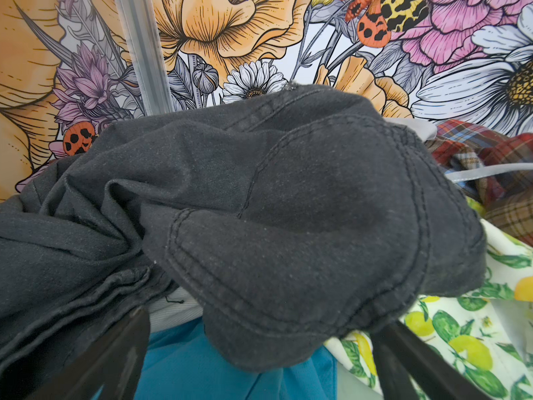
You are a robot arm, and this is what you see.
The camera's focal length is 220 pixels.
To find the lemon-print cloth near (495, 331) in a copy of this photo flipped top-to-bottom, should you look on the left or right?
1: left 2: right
2: right
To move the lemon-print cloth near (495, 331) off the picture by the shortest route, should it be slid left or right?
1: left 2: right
2: right
